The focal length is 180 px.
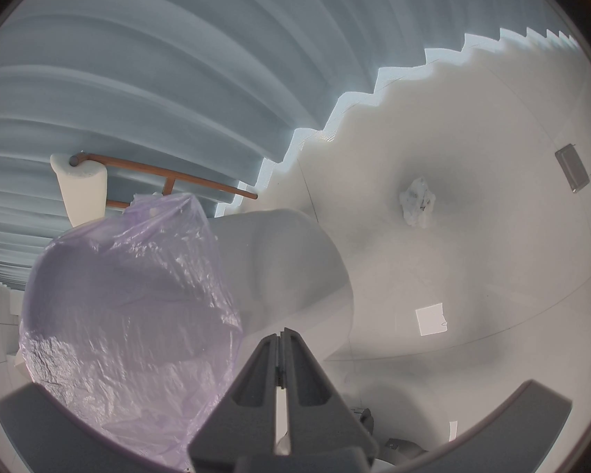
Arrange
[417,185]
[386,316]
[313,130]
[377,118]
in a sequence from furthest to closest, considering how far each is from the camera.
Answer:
[313,130] → [377,118] → [386,316] → [417,185]

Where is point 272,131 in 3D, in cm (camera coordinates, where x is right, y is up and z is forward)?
(-7.9, 38.6, 60.7)

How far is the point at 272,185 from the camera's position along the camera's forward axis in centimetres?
77.2

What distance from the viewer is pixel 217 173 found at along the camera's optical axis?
680 mm

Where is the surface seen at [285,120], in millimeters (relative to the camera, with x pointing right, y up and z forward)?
(-33, 440, 615)

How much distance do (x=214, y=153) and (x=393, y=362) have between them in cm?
89.5

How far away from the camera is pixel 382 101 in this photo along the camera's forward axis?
1.648 ft

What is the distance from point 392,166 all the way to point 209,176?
661 mm

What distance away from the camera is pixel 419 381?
0.330m

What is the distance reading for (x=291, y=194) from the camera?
2.277 feet

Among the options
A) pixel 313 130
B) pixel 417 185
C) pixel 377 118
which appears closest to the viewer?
pixel 417 185

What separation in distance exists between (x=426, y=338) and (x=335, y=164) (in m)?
0.584

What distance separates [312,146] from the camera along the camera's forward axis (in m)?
0.666

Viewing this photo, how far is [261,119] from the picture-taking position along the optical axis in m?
0.553

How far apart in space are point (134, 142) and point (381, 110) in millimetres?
801

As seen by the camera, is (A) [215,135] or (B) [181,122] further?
(A) [215,135]

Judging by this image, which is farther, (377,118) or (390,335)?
(377,118)

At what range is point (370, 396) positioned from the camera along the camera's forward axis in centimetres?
39.1

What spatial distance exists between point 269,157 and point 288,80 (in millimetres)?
311

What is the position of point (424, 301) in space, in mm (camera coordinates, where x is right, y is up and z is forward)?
(325, -157, 376)

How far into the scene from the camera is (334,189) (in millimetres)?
582

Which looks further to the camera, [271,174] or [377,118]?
[271,174]

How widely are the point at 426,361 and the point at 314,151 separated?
75.7cm
